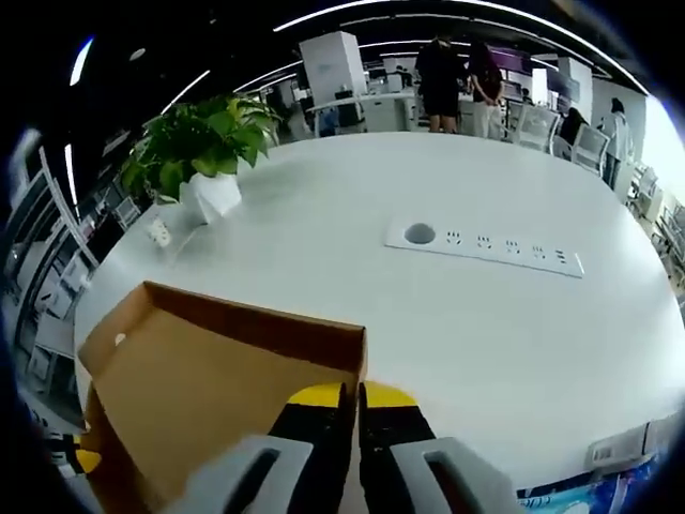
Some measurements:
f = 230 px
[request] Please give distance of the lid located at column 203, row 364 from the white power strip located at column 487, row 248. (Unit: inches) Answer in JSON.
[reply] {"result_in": 13.2}
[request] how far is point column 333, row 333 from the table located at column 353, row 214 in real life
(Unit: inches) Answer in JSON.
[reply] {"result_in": 9.8}
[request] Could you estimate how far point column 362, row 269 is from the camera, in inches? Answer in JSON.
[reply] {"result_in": 10.4}
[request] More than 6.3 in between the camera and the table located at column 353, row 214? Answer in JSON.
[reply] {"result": true}
